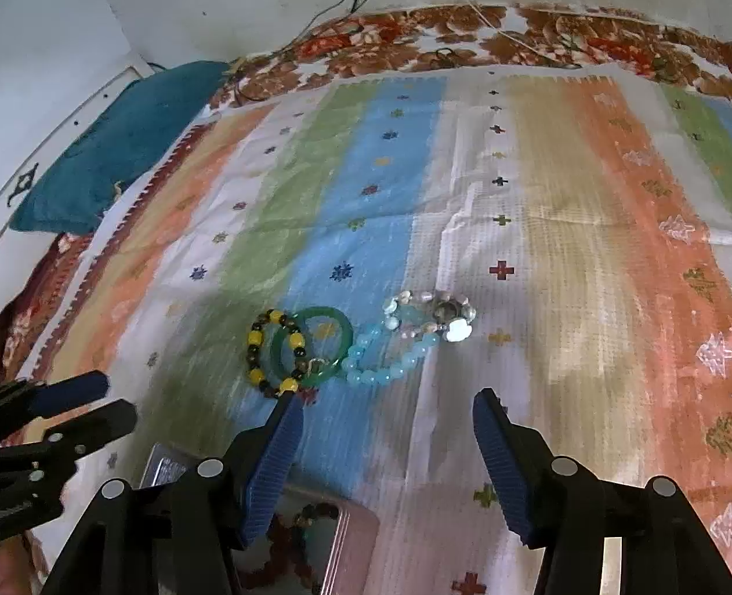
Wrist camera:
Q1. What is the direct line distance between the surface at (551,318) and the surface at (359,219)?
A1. Somewhere around 21.1 cm.

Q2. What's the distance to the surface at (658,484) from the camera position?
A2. The depth is 5.6 cm.

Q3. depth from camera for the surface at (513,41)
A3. About 54.5 cm from the camera.

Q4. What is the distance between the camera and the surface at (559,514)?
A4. Estimated at 5.8 cm.

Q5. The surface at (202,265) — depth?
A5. Around 39.7 cm.

